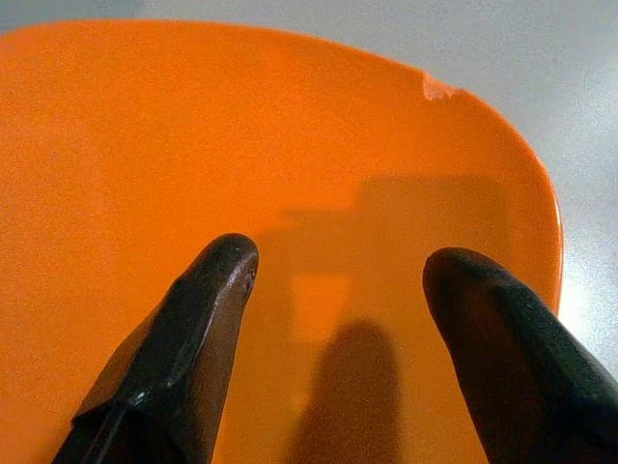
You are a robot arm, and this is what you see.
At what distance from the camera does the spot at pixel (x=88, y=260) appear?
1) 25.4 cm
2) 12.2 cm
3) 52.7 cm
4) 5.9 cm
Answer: 2)
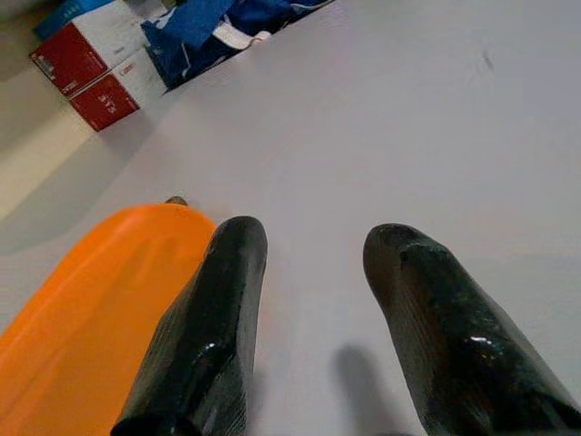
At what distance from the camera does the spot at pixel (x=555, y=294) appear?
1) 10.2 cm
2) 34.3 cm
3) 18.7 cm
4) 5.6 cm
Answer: 1)
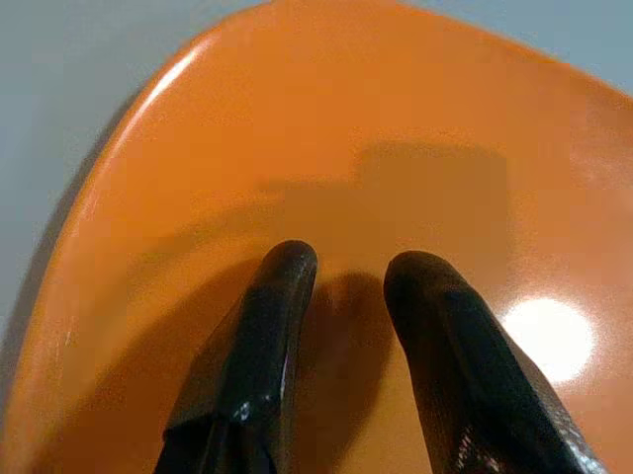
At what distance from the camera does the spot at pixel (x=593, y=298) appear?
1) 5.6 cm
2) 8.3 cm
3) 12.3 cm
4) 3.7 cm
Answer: 3)
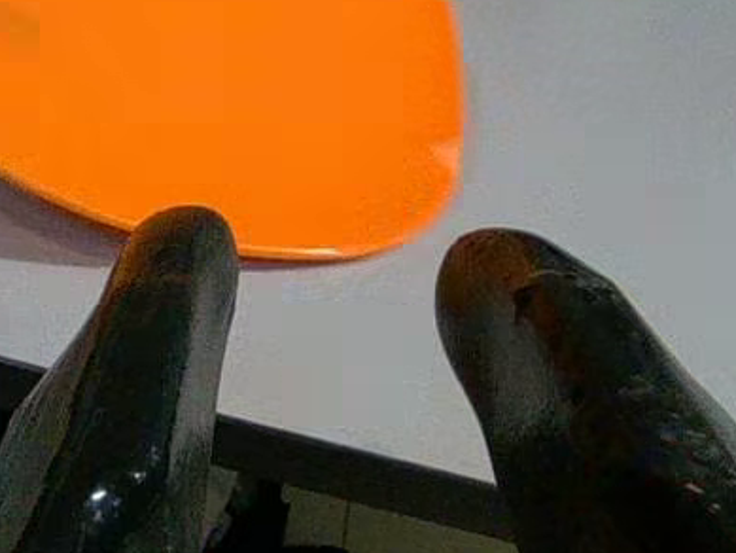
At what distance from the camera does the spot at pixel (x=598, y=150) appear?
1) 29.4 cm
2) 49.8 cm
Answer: 1)
